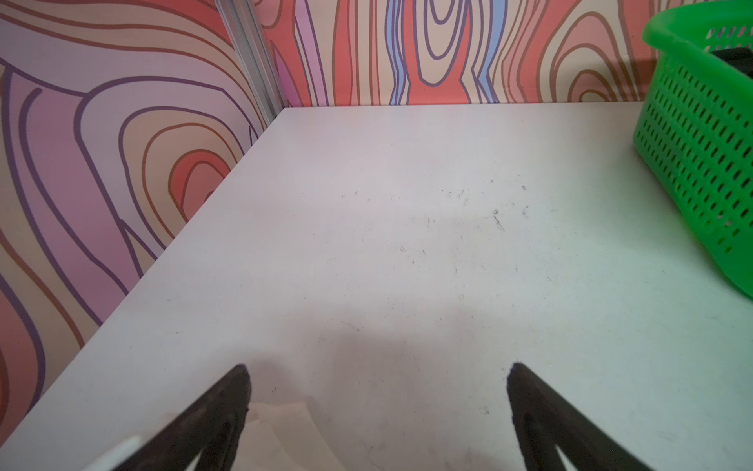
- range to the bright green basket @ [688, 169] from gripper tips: 273 mm
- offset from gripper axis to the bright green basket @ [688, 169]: 236 mm right / 38 mm up
